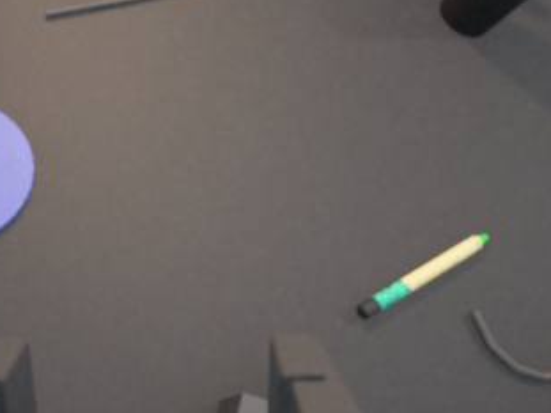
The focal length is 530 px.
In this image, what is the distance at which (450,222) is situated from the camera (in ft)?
1.26

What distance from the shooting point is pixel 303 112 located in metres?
0.38

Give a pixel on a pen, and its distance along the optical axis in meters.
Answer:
(420, 277), 0.345 meters

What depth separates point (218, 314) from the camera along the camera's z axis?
0.30m

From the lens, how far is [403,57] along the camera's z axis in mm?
435

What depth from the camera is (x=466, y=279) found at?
368mm

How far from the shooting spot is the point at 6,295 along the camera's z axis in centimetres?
26.4

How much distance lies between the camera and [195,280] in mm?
304

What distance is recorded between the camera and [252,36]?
394 mm
